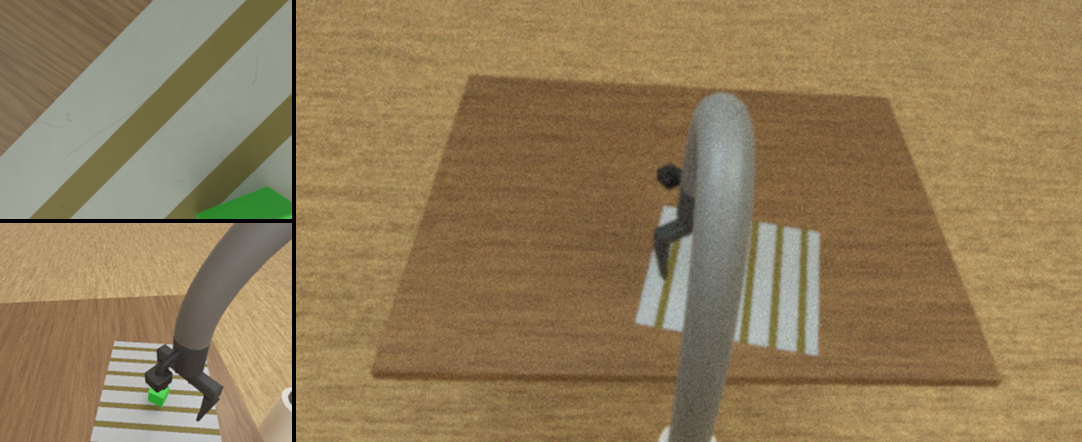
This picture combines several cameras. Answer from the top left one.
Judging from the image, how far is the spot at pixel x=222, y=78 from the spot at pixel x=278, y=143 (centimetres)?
4.5 centimetres or so.

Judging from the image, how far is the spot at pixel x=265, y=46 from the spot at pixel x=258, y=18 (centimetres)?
1.4 centimetres or so.

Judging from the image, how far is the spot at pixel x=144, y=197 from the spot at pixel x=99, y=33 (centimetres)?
8.8 centimetres or so.

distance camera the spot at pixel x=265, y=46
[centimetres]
It's about 20.4 centimetres away.

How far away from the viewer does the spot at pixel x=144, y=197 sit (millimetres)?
Somewhere near 204 millimetres.

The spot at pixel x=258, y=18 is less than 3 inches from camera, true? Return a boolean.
false

